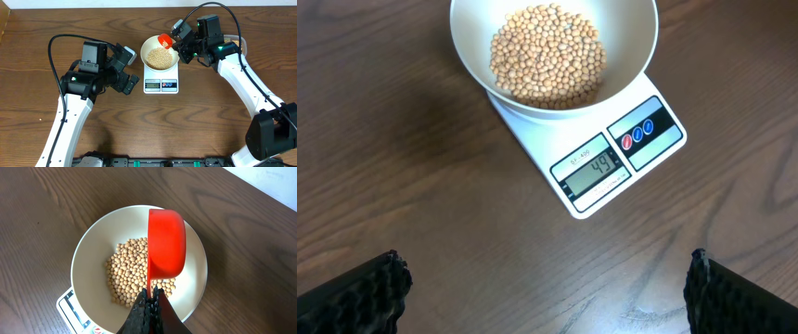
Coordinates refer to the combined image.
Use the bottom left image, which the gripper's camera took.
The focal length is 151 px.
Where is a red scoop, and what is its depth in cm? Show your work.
Position in the image: (165, 243)
Opposite edges: (147, 253), (185, 253)
Size in the image = 185 - 147 = 38 px
Real size: about 2.5 cm
Depth = focal length * real size / size in the image = 151 * 2.5 / 38 = 9.9 cm
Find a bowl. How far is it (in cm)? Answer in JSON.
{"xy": [90, 267], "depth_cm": 21.7}
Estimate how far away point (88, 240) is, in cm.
21.0
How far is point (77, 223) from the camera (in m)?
0.333
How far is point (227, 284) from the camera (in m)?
0.264
